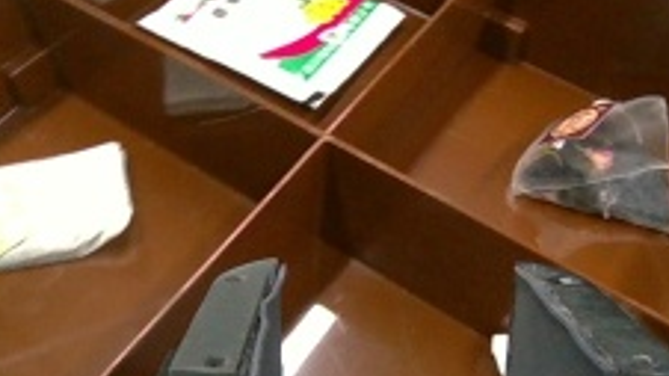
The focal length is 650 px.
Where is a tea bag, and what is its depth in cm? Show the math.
Location: (596, 167)
Endpoints: (594, 211), (623, 102)
Size in the image = sqrt((623 - 594)**2 + (211 - 102)**2) = 113 px
Physical size ~ 3.8 cm
Depth = focal length * physical size / size in the image = 650 * 3.8 / 113 = 21.9 cm
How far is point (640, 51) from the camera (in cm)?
23.7
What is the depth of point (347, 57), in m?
0.255
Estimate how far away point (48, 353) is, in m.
0.189
